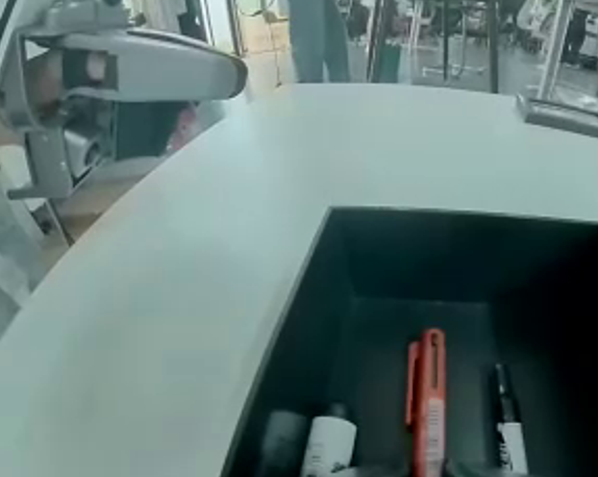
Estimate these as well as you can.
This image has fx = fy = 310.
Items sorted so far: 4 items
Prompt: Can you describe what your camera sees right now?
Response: I see a pale table with a curved edge and a dark open box resting on it, holding a few small items including a pen and a bottle. Part of some grey mechanical equipment is at the upper left. Behind the table is a busy indoor space that looks like a lab or workshop.

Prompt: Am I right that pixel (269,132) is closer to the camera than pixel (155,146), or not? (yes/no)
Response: no

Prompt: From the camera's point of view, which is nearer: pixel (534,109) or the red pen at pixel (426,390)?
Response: That would be the red pen at pixel (426,390).

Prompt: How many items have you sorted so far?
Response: 4 items so far

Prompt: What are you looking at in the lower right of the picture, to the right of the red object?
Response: It is a slim black and white marker or pen.

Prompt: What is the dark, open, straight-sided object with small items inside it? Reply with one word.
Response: Box

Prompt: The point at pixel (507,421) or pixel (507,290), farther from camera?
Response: Probably pixel (507,290).

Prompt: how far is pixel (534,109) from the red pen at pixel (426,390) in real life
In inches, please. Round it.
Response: It's about 18 inches.

